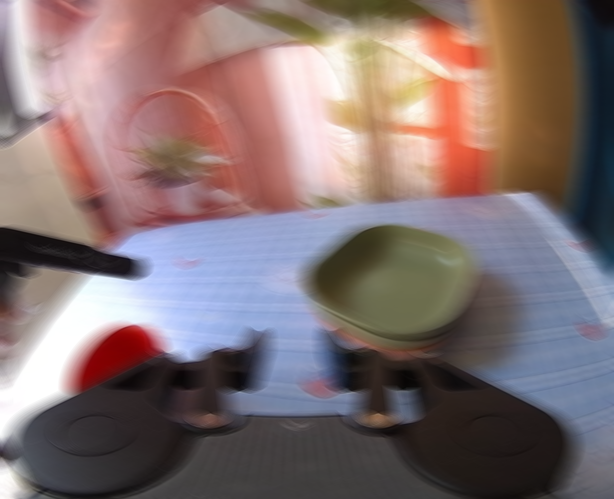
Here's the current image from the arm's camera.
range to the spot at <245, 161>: 0.59 m.
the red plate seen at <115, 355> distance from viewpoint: 0.27 m.
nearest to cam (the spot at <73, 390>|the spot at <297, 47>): The spot at <73, 390>.
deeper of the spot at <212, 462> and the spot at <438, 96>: The spot at <438, 96>.
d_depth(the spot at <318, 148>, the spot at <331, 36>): 0.15 m.
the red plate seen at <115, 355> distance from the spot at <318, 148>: 0.49 m.
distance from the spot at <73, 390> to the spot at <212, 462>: 0.28 m.
